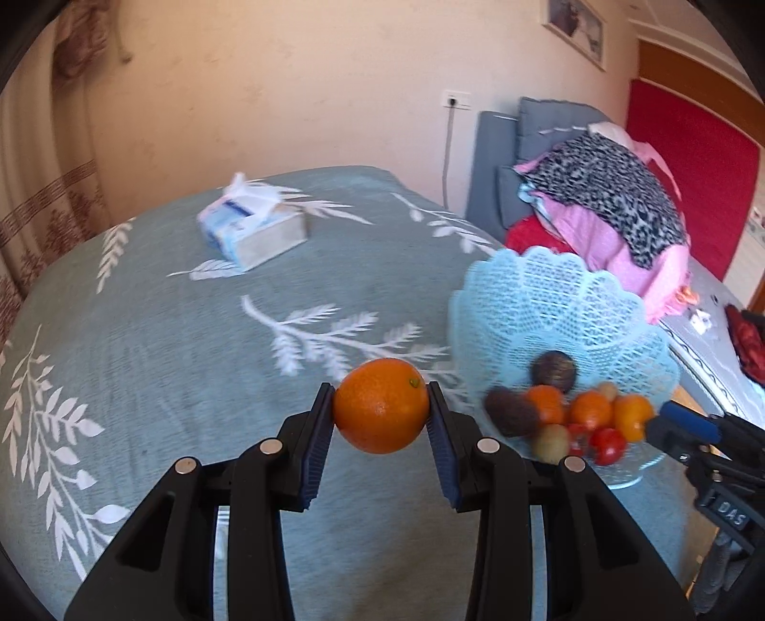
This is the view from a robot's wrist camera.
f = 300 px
Prompt: If this shot were printed on clear film and looked at from the front, would the dark fruit at (553, 367) appear on the right or left of the orange at (381, 406)?
(A) left
(B) right
Response: B

Prompt: If the arm carries something sideways from the dark fruit at (553, 367) to the orange at (381, 406), which direction does it move across the picture, left or right?
(A) left
(B) right
Response: A

